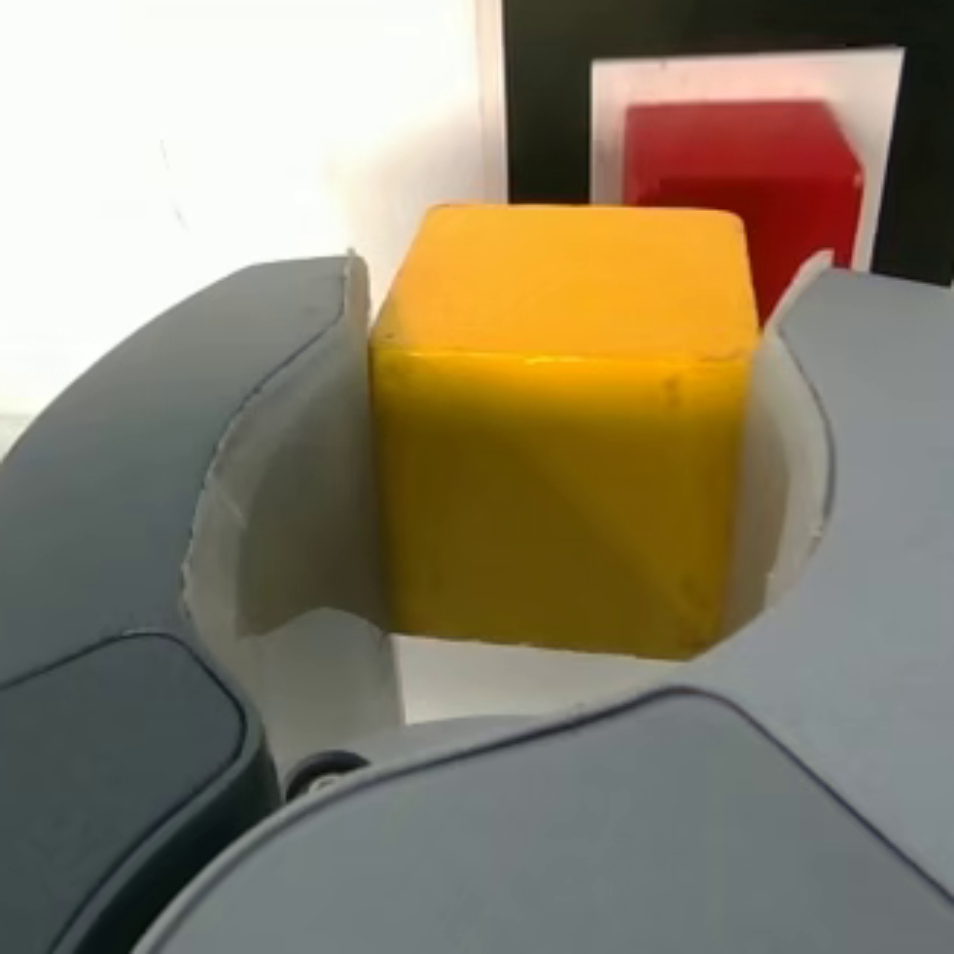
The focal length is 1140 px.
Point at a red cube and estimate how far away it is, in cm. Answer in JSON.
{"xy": [765, 161], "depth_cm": 20.9}
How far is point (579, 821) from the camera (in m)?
0.057
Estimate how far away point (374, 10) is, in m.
0.236
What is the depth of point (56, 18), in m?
0.247
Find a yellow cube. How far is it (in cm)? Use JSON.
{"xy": [564, 351], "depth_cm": 11.3}
